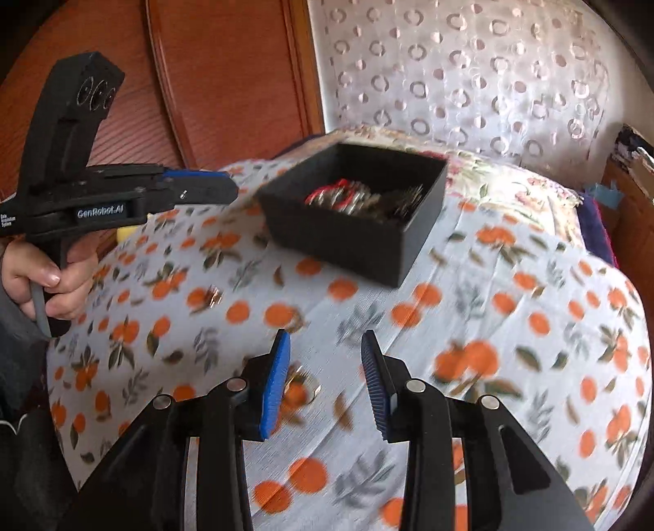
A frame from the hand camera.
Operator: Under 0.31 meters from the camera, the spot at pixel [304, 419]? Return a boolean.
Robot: True
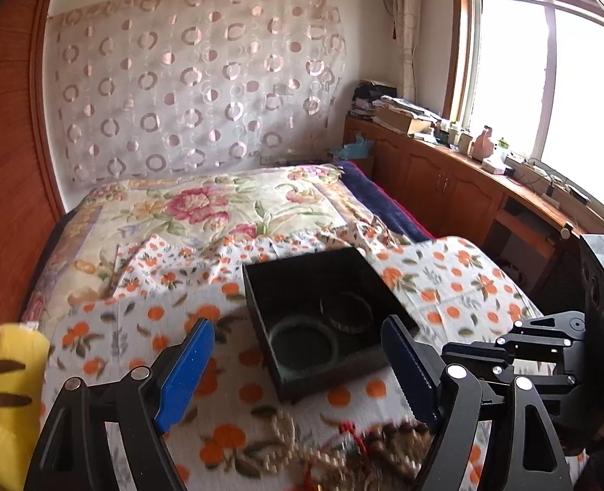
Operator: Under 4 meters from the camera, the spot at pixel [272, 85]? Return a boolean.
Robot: True
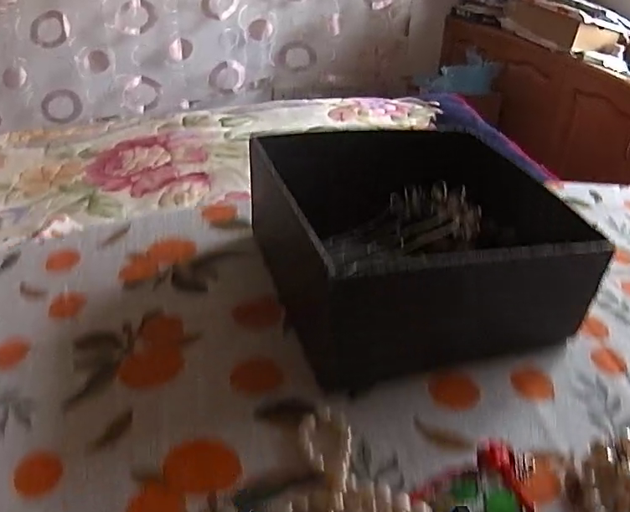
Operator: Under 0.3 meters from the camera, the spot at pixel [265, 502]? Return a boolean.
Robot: True
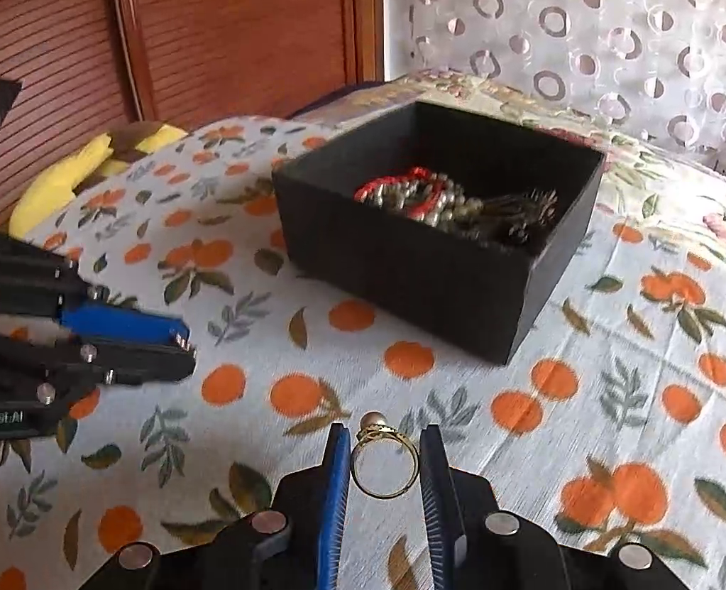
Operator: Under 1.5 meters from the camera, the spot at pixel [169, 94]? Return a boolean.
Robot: True
